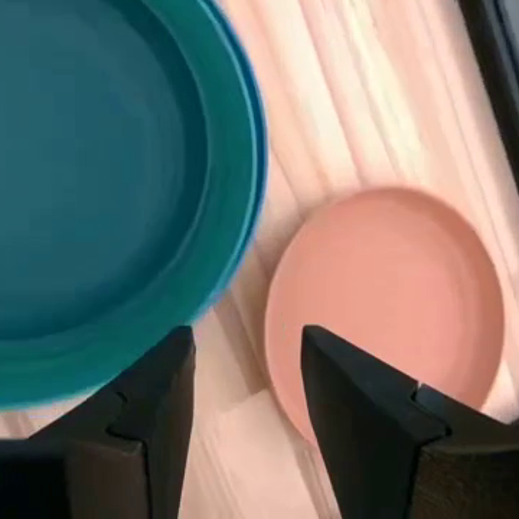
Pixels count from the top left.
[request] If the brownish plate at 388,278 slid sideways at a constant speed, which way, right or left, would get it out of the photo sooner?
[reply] Right.
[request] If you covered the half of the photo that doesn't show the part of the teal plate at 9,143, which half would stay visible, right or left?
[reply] Left.
